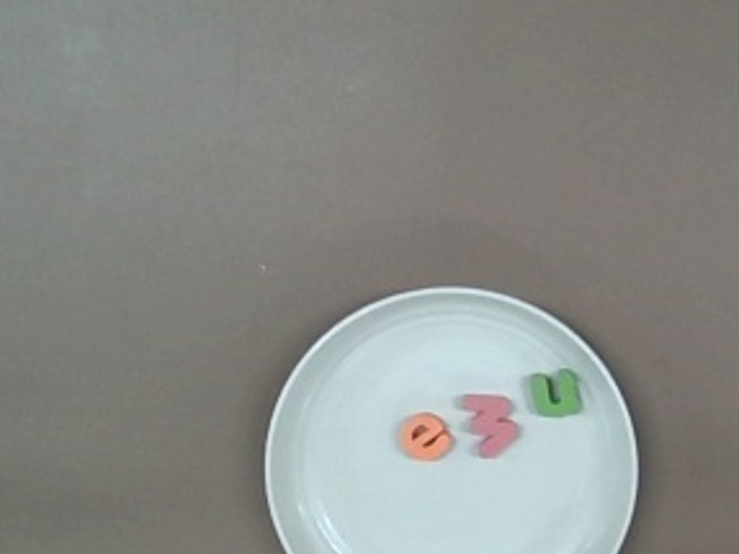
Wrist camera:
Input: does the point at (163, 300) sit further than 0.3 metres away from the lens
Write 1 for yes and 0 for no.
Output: 1
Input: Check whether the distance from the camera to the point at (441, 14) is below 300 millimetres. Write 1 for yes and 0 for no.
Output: 0
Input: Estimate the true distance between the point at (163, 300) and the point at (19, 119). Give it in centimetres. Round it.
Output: 12
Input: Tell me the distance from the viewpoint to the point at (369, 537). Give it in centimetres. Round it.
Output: 55
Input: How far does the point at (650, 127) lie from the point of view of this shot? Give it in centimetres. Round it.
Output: 52
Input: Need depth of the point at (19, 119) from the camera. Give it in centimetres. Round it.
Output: 58
